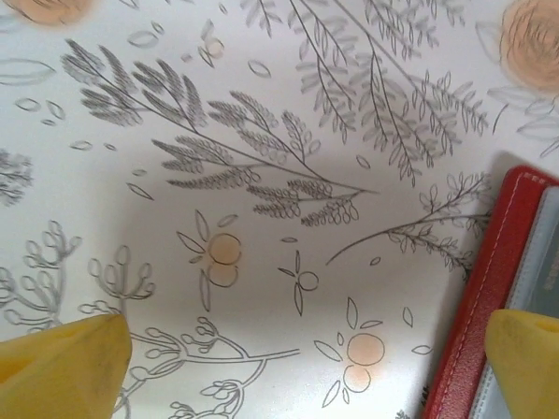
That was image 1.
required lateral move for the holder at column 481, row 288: right
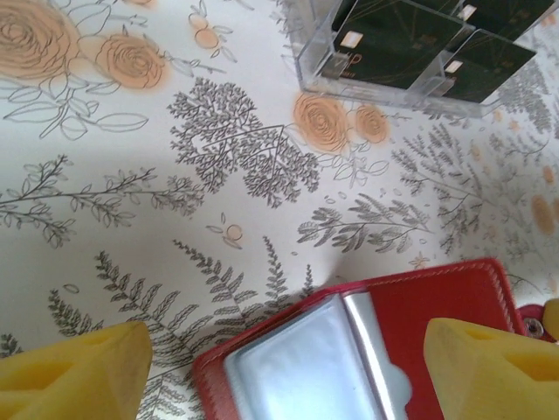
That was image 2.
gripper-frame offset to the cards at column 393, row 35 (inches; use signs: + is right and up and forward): 2.5, 3.1, 6.0
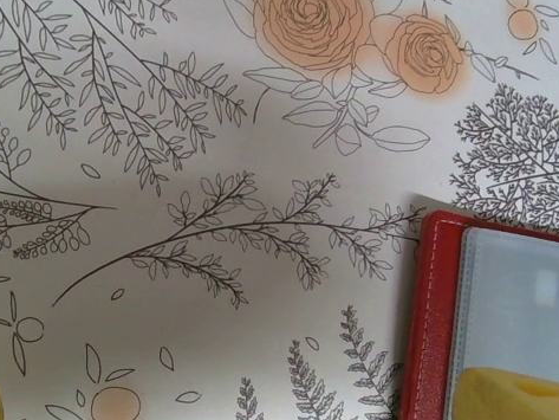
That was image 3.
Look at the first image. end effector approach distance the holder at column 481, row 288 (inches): 1.0
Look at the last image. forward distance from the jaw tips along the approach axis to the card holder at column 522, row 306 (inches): 1.8
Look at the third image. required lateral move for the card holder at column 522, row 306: right
